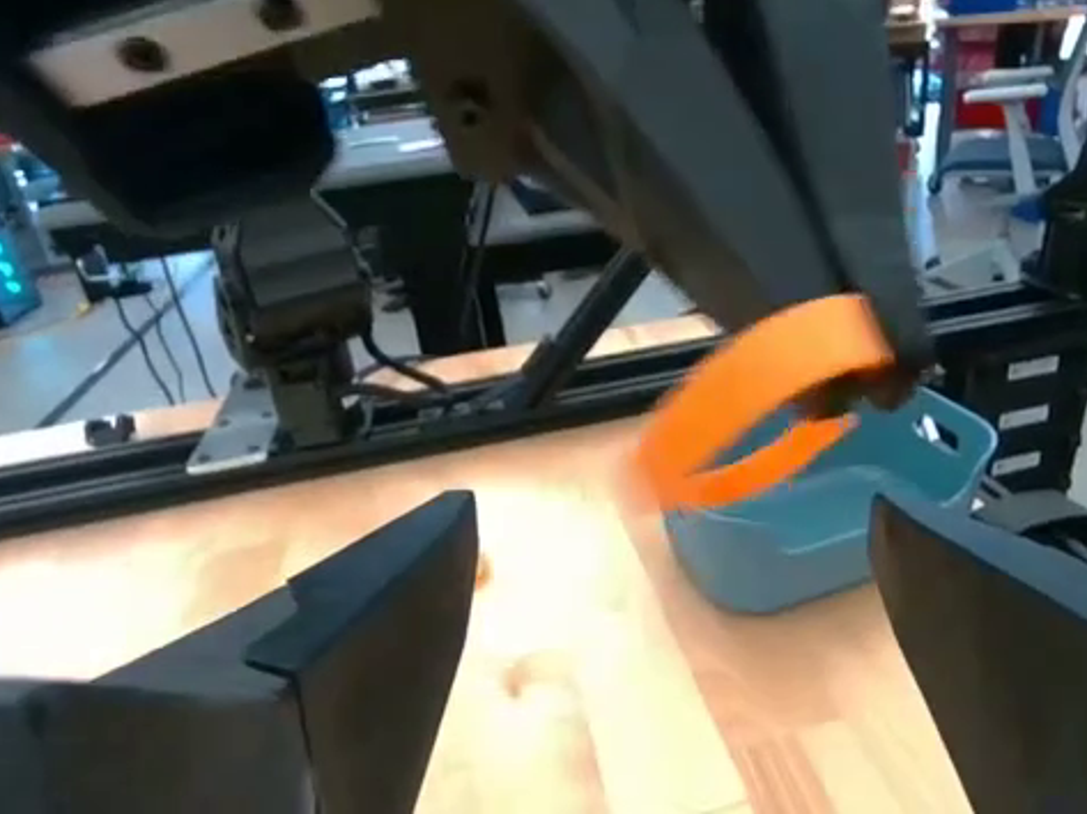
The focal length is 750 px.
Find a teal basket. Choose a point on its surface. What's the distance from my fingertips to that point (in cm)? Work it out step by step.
Where the fingertips would meet: pixel (679, 537), depth ≈ 11.0 cm
Teal basket: pixel (771, 550), depth ≈ 31.0 cm
Ahead = object depth - fingertip depth = 31.0 - 11.0 = 20.0 cm
Right of the fingertips ≈ 5.7 cm
Down from the fingertips ≈ 4.1 cm
Distance = sqrt(ahead^2 + right^2 + down^2) = sqrt(20.0^2 + 5.7^2 + 4.1^2) = 21.2 cm
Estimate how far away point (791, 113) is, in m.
0.07
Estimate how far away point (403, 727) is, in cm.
7.9
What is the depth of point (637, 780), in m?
0.27
